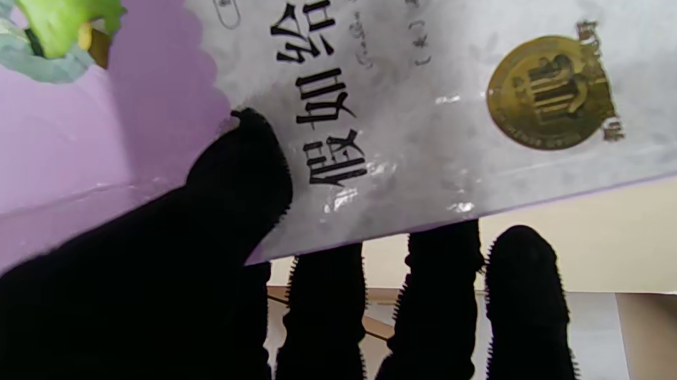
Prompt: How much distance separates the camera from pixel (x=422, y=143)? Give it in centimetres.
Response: Approximately 9.6 centimetres

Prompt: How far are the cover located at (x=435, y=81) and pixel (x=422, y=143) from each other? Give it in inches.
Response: Approximately 0.6 inches

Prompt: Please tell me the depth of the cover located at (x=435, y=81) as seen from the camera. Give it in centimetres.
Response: Approximately 9.3 centimetres

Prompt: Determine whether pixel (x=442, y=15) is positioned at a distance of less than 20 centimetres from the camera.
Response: Yep

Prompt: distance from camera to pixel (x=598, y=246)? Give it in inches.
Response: Approximately 12.9 inches

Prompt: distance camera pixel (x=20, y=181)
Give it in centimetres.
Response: Approximately 11.4 centimetres

